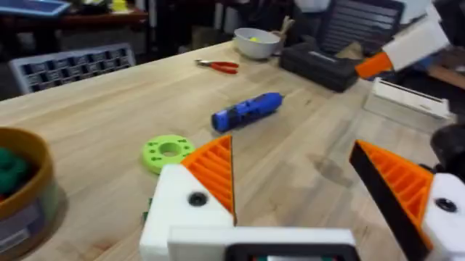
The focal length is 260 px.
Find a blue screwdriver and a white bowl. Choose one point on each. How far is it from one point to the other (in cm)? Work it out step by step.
Blue screwdriver: at (247, 111), depth ≈ 55.8 cm
White bowl: at (256, 42), depth ≈ 83.6 cm
Offset in the image plane ≈ 24.5 cm
Depth offset = 83.6 - 55.8 = 27.8 cm
Total distance = sqrt(offset in the image plane^2 + depth offset^2) = sqrt(24.5^2 + 27.8^2) = 37.1 cm
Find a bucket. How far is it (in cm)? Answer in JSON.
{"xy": [21, 196], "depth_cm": 26.3}
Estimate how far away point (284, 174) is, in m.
0.476
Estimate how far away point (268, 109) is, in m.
0.599
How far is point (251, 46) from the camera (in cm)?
85.4
